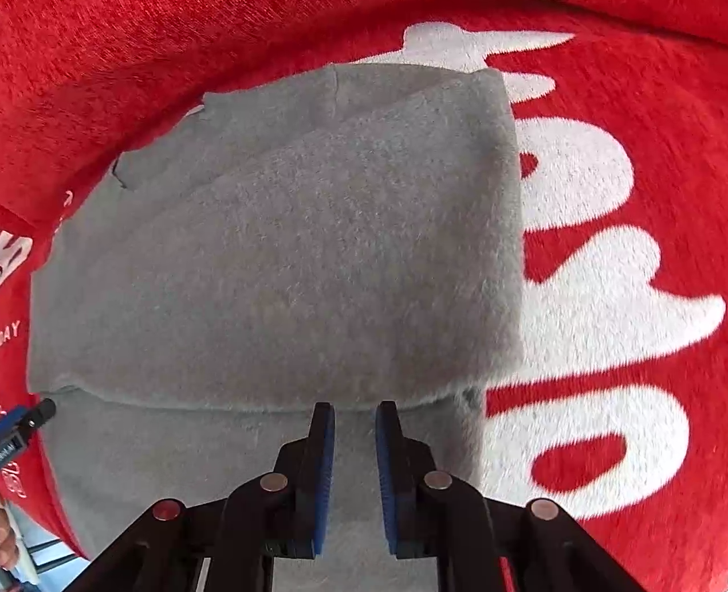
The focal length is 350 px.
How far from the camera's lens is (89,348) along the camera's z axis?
197 millimetres

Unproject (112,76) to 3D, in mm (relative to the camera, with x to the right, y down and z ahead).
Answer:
(-172, -159, 163)

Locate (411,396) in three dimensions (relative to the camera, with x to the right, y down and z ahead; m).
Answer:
(0.019, 0.039, 0.133)

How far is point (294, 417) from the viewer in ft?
0.487

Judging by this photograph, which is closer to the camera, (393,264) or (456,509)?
(456,509)

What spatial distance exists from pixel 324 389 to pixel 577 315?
11.2cm

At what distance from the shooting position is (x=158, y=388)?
169 mm

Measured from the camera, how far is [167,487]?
0.159 meters

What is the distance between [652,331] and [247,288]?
18.8cm

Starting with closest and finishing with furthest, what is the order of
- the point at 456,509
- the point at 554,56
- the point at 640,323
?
1. the point at 456,509
2. the point at 640,323
3. the point at 554,56

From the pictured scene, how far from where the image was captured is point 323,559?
0.130 metres

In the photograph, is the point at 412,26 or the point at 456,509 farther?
the point at 412,26

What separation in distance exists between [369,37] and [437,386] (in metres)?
0.224

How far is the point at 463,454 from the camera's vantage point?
0.409 ft

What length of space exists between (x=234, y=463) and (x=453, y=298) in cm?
12.9

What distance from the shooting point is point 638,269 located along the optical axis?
4.77 inches

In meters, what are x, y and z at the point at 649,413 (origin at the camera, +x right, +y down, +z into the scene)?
(0.123, 0.047, 0.107)

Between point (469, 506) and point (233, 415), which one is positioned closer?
point (469, 506)

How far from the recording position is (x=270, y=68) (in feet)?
0.696

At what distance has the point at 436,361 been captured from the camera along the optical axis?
13.3 cm

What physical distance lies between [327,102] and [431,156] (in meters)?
0.074

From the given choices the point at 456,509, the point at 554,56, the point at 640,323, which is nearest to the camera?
the point at 456,509

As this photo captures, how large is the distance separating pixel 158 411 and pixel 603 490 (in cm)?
23.3
